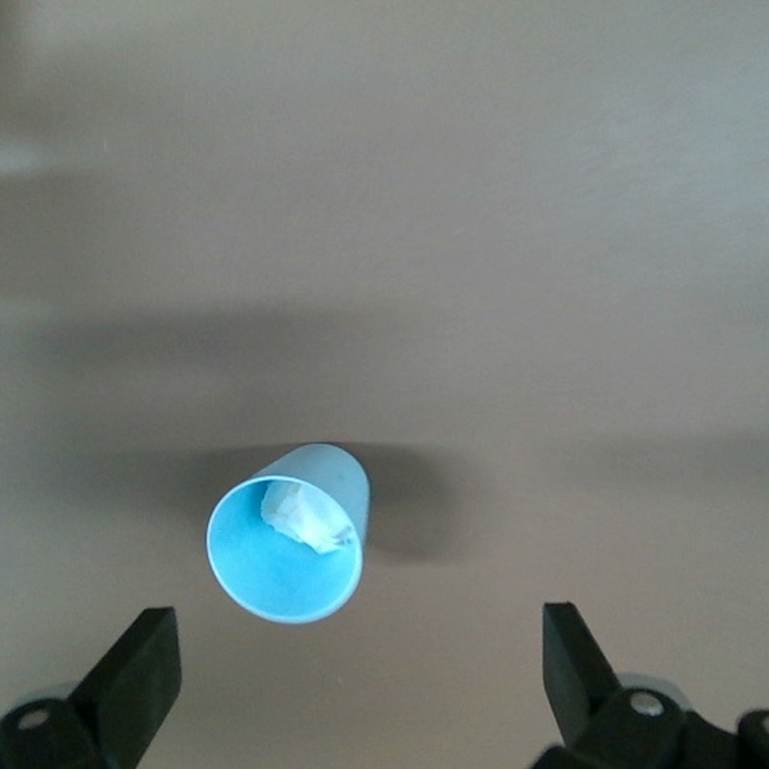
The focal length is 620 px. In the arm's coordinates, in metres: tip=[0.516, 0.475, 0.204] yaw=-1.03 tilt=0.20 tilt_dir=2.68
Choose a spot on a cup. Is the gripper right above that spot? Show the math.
Cup: at (269, 572)
Spot straight below the gripper: (440, 414)
Offset right in the image ≈ -0.082 m
Offset up in the image ≈ -0.070 m
Image right, in the arm's axes = (cos(yaw), sin(yaw)) = (cos(-1.03), sin(-1.03)) = (0.515, -0.857)
Image up, in the arm's axes = (-sin(yaw), cos(yaw)) = (0.857, 0.515)
Move = offset right · image right + offset up · image up = -0.082 · (0.515, -0.857) + (-0.070) · (0.857, 0.515) = (-0.102, 0.034) m
Target = tip + move = (0.516, 0.475) + (-0.102, 0.034) = (0.414, 0.509) m
Length of the move = √((-0.102)² + 0.034²) = 0.108 m
Lined up (within 0.02 m)? 0.108 ≥ 0.02, so no
